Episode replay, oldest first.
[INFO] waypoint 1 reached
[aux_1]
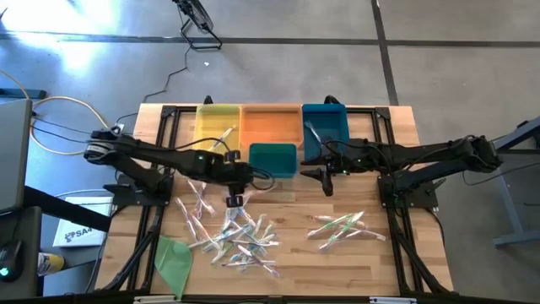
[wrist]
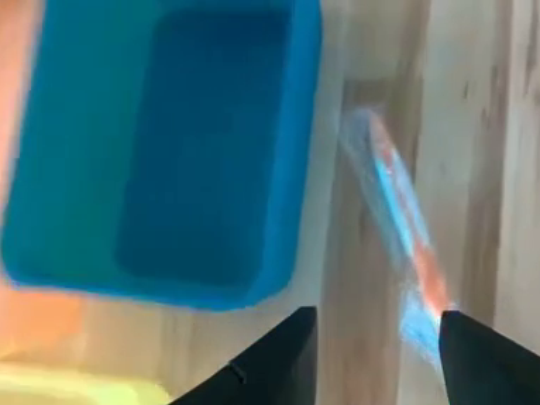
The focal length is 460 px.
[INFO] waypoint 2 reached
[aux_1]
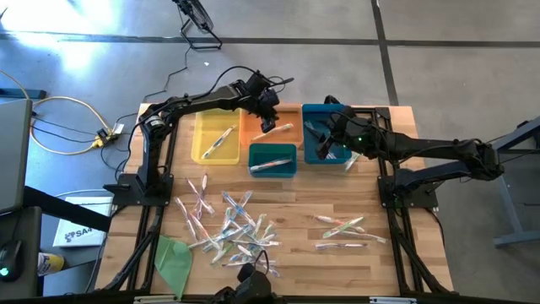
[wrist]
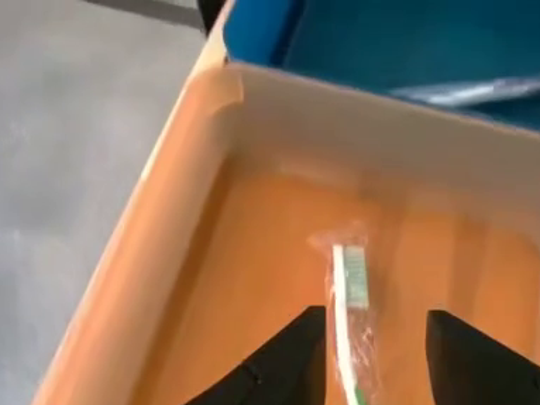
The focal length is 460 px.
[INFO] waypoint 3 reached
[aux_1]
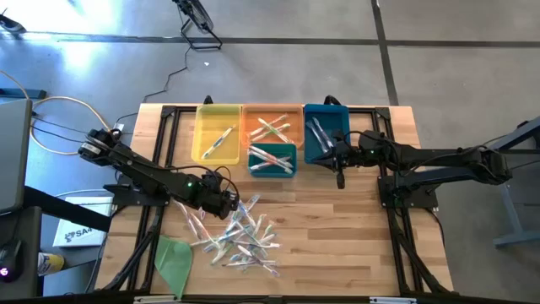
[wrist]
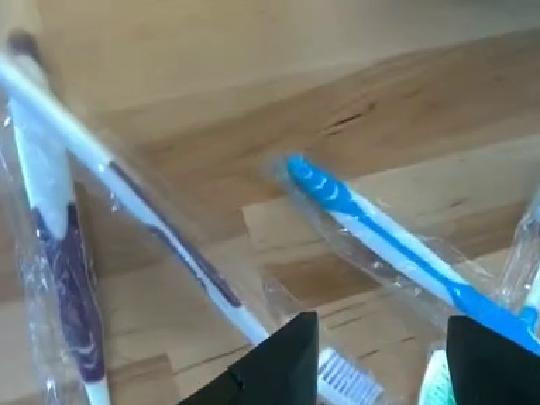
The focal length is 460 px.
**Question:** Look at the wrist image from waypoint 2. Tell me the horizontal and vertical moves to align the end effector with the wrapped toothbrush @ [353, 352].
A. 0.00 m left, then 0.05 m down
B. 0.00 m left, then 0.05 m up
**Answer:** A

